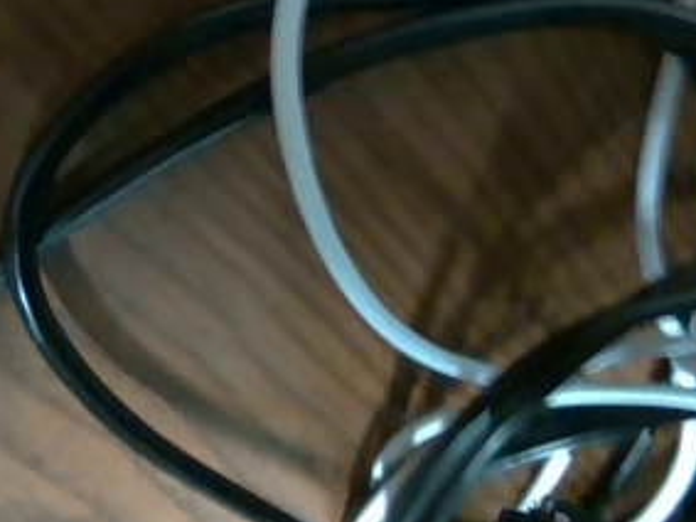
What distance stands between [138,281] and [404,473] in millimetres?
61

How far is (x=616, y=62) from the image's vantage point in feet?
0.427

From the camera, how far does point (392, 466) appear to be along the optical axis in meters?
0.147

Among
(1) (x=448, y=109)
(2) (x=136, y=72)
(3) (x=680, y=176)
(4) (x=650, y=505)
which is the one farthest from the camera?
(4) (x=650, y=505)

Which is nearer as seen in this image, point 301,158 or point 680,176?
point 301,158

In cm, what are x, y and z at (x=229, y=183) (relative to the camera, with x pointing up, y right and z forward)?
(1.1, -1.7, 11.1)

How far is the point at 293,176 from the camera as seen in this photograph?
0.111 meters

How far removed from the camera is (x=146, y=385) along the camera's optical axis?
0.396 ft

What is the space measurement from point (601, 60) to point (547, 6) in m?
0.017

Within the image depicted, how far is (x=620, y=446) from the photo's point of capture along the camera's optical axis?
0.177m

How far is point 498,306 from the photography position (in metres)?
0.145

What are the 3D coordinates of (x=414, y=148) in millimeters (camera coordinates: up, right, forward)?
(16, 9, 122)

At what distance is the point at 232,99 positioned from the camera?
10.5 cm

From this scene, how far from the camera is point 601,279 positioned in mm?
153

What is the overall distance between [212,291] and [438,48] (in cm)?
4.7

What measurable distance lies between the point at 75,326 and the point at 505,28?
7.3 cm

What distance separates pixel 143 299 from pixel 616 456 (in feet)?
0.367

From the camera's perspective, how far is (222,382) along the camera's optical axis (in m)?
0.127

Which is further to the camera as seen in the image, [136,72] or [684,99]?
[684,99]

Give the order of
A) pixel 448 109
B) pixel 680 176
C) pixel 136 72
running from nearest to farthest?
pixel 136 72
pixel 448 109
pixel 680 176

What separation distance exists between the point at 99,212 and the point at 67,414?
1.36 inches

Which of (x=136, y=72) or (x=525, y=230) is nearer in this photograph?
(x=136, y=72)

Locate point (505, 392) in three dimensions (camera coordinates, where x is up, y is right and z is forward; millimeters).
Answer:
(-21, 24, 131)
